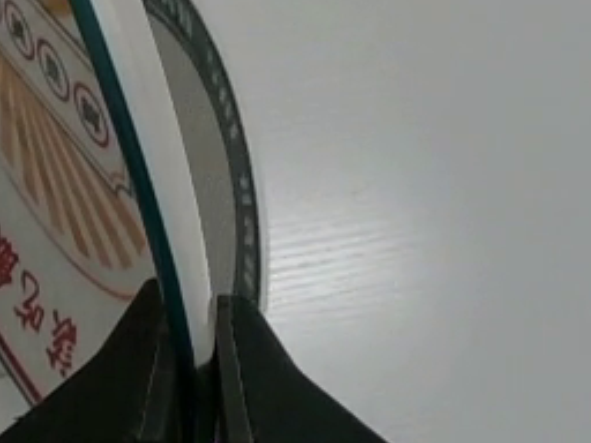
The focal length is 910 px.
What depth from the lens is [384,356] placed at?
429 mm

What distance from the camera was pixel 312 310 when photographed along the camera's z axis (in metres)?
0.42

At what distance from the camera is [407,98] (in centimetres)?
44.7

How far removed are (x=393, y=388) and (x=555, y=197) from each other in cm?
12.9

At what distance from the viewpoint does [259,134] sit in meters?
0.42

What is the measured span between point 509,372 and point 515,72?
0.489 ft

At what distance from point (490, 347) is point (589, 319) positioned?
58 mm

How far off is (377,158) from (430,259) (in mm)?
55

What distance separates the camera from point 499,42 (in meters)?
0.47

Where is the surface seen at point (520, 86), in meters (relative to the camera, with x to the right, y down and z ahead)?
(0.113, -0.069, 0.469)

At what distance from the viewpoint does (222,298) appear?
5.39 inches

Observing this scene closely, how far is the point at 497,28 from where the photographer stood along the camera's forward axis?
1.535ft

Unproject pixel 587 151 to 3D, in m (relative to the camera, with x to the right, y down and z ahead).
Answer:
(0.148, -0.036, 0.478)

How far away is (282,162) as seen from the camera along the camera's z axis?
0.42 metres

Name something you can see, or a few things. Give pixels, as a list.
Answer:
- racked plate [204,114]

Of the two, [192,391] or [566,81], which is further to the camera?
[566,81]
